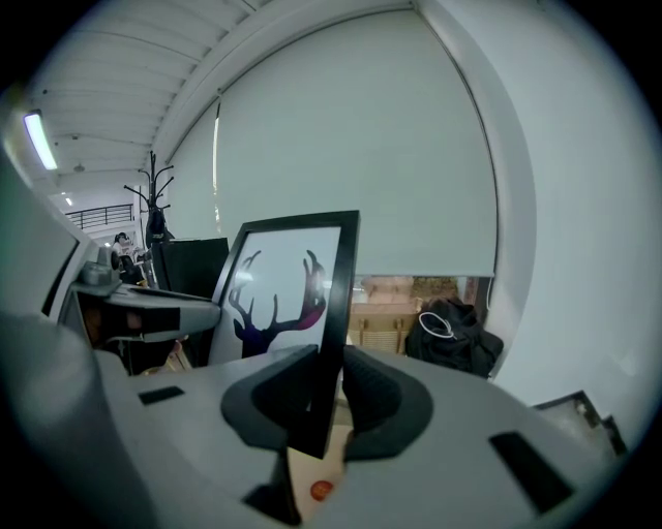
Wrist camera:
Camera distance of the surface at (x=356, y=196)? about 63.0 centimeters
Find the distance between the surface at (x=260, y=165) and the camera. about 79.1 centimeters
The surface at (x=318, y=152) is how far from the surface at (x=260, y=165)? about 39.2 centimeters
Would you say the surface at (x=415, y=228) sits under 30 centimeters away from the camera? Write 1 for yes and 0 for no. 0
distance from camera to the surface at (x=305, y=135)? about 65.3 centimeters
